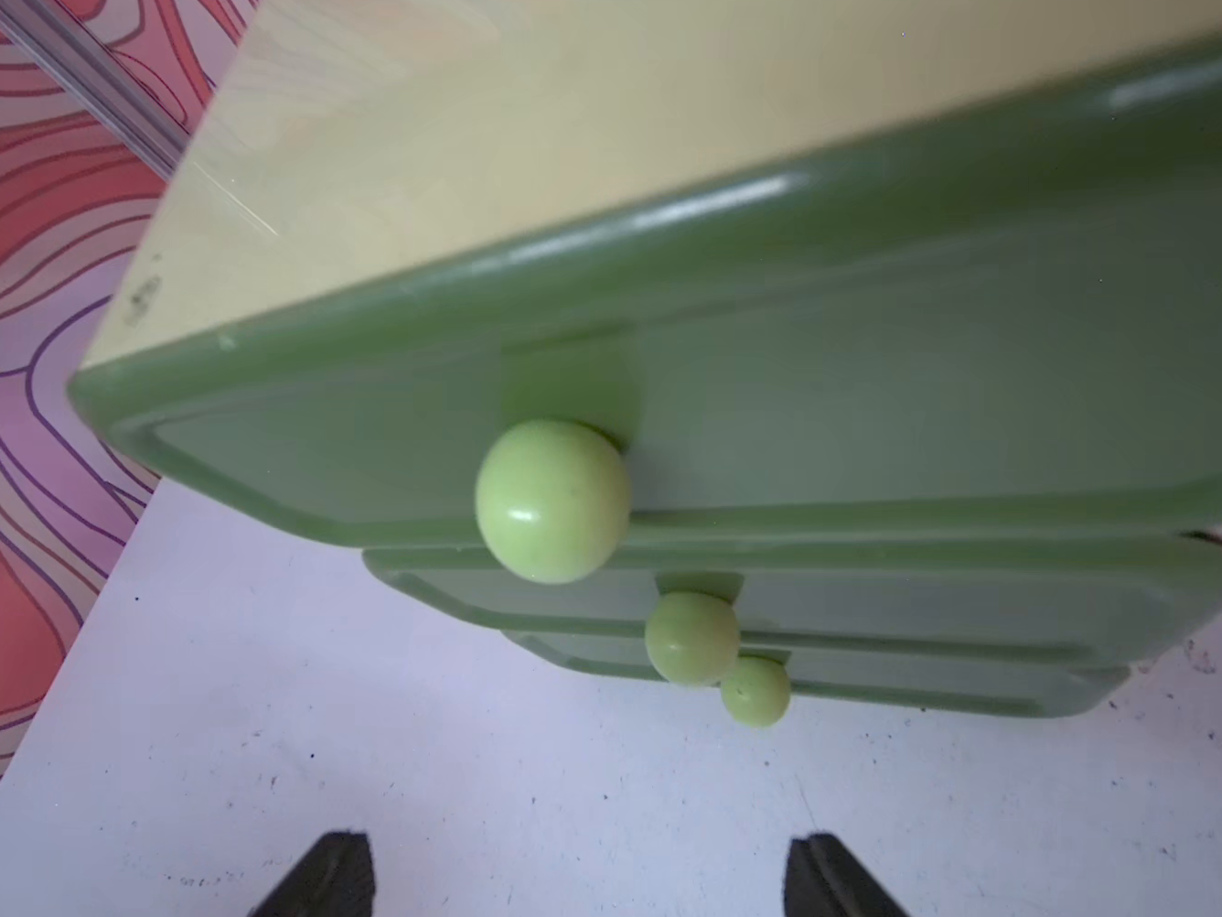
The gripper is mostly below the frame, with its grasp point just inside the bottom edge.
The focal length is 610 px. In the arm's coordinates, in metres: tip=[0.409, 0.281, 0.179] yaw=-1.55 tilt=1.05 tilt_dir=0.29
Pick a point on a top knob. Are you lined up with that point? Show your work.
Top knob: at (552, 501)
Where the gripper would land if lowered straight down: (785, 891)
Gap right in the picture ≈ 0.008 m (as if seen from straight overhead; perspective puts the point's pixel left of the landing spot)
Gap up in the picture ≈ 0.043 m
Picture right, in the arm's axes = (cos(yaw), sin(yaw)) = (cos(-1.55), sin(-1.55)) = (0.021, -1.000)
Picture up, in the arm's axes = (-sin(yaw), cos(yaw)) = (1.000, 0.021)
Move = gap right × picture right + gap up × picture up = 0.008 × (0.021, -1.000) + 0.043 × (1.000, 0.021) = (0.043, -0.007) m
Goal = tip + move = (0.409, 0.281) + (0.043, -0.007) = (0.452, 0.274) m
Distance to move = √(0.043² + (-0.007)²) = 0.044 m
Lined up (within 0.02 m)? 0.044 ≥ 0.02, so no
